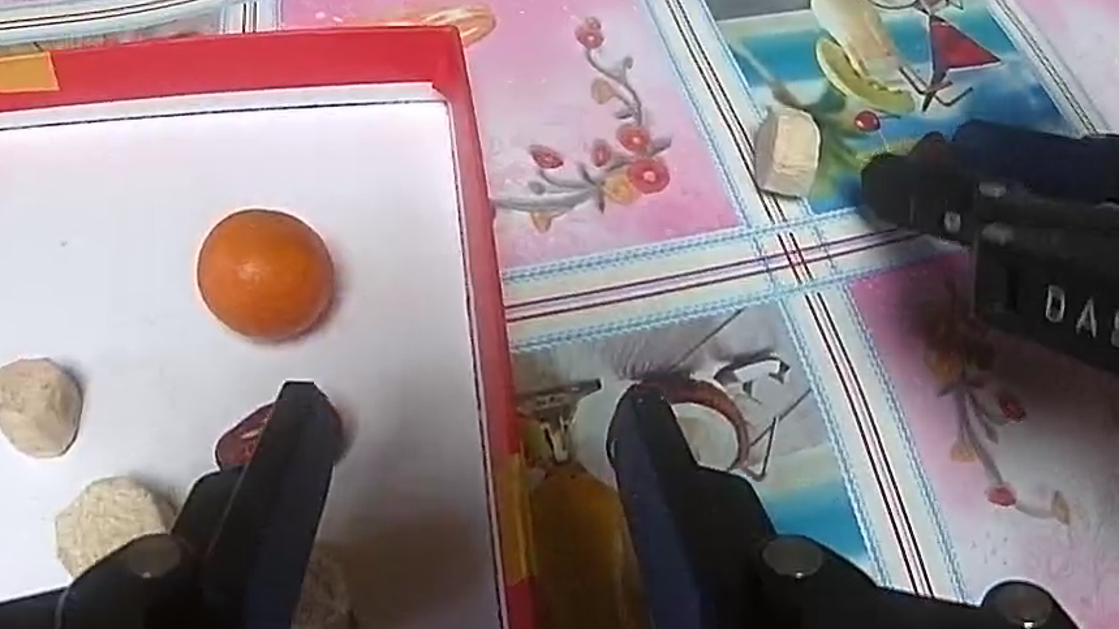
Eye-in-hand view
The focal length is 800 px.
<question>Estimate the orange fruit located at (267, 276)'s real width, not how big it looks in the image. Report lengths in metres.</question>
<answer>~0.031 metres.</answer>
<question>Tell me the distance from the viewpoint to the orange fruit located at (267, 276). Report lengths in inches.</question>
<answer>~6.8 inches.</answer>
